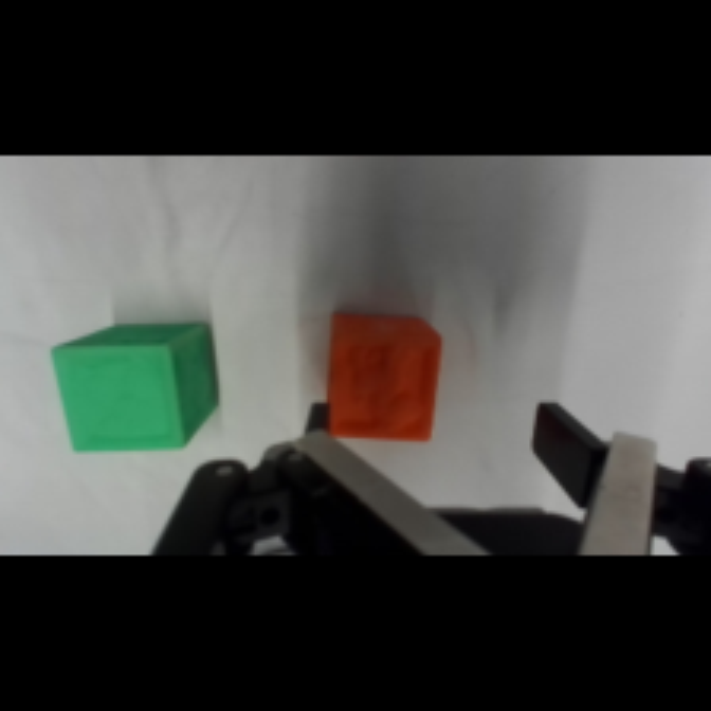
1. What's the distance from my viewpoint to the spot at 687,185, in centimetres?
About 21.2 centimetres.
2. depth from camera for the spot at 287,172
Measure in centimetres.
About 20.4 centimetres.
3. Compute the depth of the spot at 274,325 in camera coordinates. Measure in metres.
About 0.225 metres.
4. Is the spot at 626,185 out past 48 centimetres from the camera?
No.
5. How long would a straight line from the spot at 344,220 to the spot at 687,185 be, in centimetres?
About 19.0 centimetres.
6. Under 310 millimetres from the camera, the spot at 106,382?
Yes.
